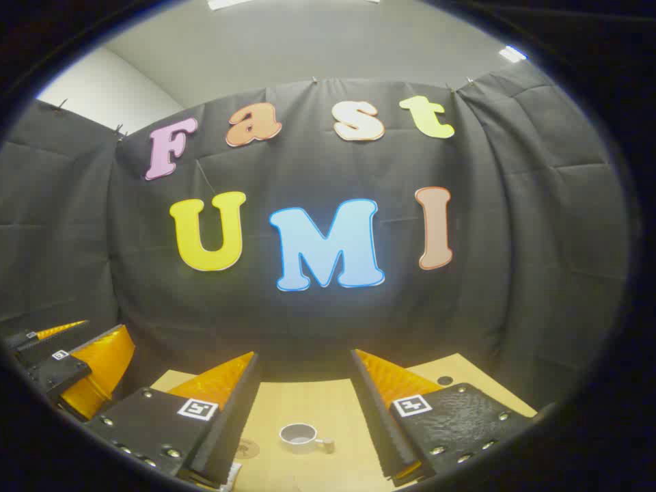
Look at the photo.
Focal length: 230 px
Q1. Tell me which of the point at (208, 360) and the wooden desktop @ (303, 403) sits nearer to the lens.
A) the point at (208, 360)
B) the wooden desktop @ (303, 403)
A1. B

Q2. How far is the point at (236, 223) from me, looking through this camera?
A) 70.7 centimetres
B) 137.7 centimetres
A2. A

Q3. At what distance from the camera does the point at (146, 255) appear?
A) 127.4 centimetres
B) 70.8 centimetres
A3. B

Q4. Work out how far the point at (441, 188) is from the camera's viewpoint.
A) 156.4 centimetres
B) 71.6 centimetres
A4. B

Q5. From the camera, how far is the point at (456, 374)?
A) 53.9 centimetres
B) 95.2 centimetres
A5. A

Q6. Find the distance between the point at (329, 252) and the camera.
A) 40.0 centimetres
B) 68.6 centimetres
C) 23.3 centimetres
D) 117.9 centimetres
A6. B

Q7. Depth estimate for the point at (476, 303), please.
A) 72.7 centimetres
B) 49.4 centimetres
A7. A

